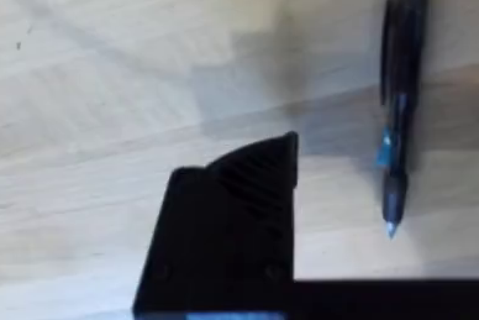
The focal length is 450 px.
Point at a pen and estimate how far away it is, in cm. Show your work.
Position in the image: (400, 101)
Edge pixels: (380, 103), (416, 105)
Size in pixels = sqrt((416 - 380)^2 + (105 - 103)^2) = 36 px
Real size ≈ 1.6 cm
Depth = focal length * real size / size in pixels = 450 * 1.6 / 36 = 20.0 cm
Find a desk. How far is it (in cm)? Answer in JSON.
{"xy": [57, 46], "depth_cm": 19.2}
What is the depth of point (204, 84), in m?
0.20
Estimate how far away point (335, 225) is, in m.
0.25
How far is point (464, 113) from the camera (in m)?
0.21
